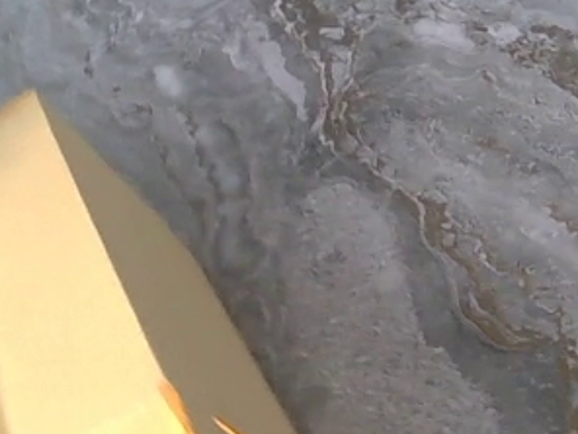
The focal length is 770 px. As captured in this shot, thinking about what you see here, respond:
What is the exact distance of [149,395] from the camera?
0.170 meters

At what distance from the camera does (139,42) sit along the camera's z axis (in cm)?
47.7

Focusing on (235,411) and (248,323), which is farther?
(248,323)

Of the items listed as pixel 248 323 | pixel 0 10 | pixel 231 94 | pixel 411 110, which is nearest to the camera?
pixel 248 323

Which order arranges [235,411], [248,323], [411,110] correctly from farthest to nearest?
[411,110] > [248,323] > [235,411]

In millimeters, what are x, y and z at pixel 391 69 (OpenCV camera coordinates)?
(50, -71, 371)

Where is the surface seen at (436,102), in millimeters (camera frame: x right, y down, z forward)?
(67, -52, 347)

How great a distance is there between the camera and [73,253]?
8.33 inches

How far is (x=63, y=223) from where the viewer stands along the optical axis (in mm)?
221

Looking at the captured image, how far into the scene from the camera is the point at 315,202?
0.345 m

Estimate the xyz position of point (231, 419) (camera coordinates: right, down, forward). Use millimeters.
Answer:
(-14, 52, 197)

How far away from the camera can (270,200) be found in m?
0.358

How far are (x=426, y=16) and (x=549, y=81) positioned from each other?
83 mm

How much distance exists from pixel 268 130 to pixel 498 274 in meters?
0.150

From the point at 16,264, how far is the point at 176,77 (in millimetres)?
243

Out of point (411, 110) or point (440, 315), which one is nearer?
point (440, 315)

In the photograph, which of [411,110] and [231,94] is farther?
[231,94]

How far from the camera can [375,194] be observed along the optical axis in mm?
331

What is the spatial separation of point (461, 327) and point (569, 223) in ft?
0.190

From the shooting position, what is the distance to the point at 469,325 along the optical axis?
0.275m

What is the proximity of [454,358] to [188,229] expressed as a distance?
0.152 m

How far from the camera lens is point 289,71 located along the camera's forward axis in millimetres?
404

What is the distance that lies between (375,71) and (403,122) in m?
0.040
